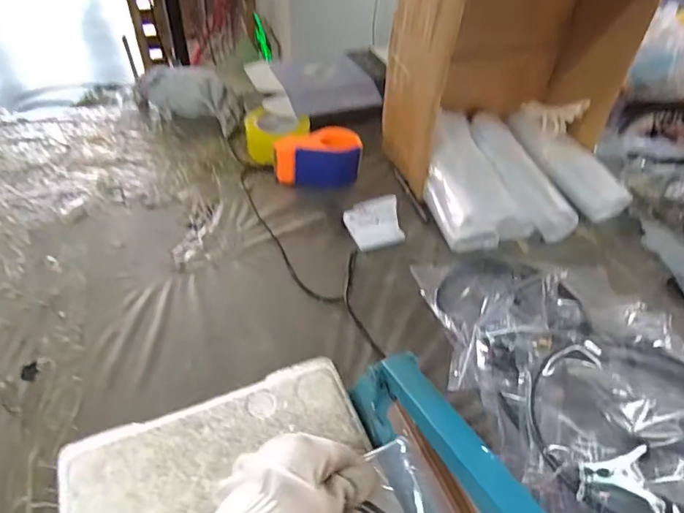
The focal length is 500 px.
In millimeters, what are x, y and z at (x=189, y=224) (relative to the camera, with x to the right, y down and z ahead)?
(-246, -51, 803)

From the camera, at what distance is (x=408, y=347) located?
0.655 m

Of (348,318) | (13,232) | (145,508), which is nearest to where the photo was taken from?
(145,508)

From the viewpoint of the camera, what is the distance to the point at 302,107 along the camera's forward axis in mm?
953

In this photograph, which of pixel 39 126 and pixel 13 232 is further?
pixel 39 126

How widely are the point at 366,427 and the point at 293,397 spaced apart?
83 mm

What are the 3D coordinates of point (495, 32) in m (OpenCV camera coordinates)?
(0.281, -0.409, 0.908)

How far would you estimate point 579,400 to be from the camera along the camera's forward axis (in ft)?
1.797

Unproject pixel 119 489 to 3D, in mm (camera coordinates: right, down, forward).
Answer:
(-204, 214, 457)

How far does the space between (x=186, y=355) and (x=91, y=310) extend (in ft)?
0.515

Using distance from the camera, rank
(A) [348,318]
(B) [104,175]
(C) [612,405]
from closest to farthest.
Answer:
(C) [612,405], (A) [348,318], (B) [104,175]

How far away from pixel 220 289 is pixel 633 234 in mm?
678

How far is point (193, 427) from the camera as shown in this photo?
503 millimetres

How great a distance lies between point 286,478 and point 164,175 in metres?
0.695

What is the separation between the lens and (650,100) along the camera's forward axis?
107.1 centimetres

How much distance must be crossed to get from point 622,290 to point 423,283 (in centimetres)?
29.9

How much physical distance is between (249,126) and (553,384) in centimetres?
66.4

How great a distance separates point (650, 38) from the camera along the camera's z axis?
1061mm

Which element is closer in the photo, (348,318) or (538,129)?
(348,318)

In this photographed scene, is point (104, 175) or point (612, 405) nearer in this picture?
point (612, 405)

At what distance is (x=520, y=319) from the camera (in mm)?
620

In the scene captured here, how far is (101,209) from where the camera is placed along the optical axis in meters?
0.822

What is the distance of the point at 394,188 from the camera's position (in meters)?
0.888
